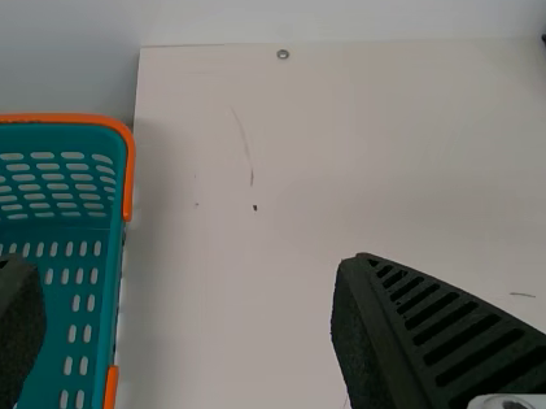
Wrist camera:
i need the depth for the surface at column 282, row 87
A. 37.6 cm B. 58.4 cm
B.
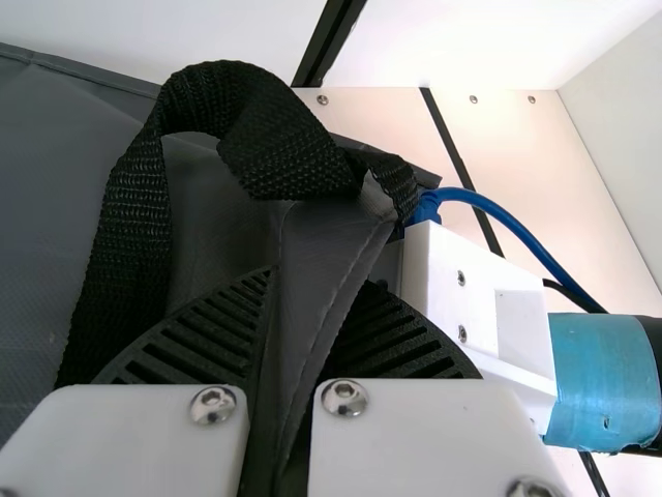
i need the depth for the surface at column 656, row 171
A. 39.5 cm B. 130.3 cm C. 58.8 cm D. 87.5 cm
C.
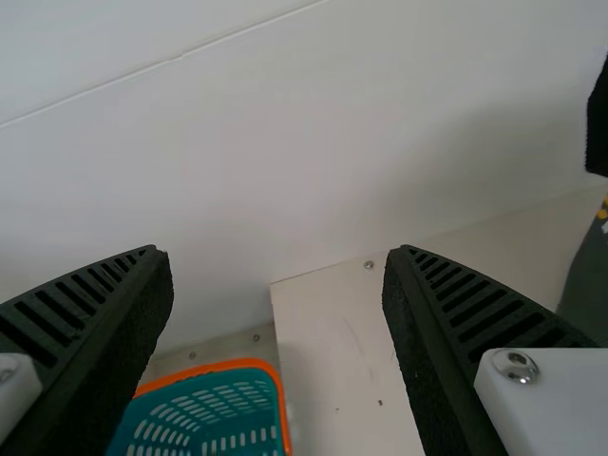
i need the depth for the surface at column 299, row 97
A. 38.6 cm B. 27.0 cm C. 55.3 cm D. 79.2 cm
A.
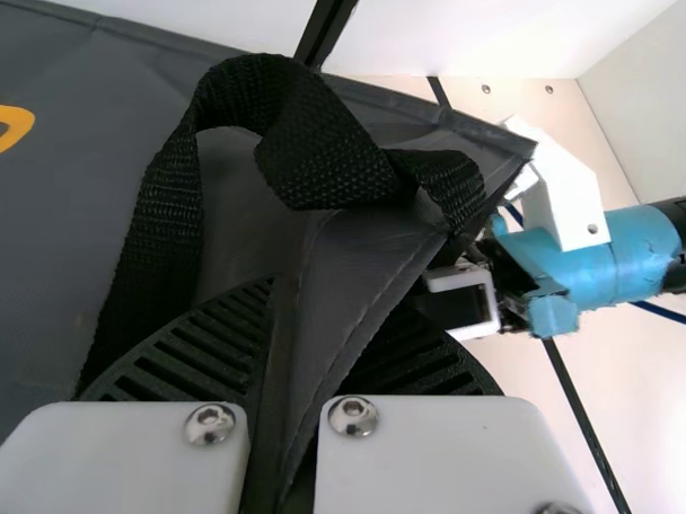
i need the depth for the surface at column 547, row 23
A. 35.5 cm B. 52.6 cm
B.
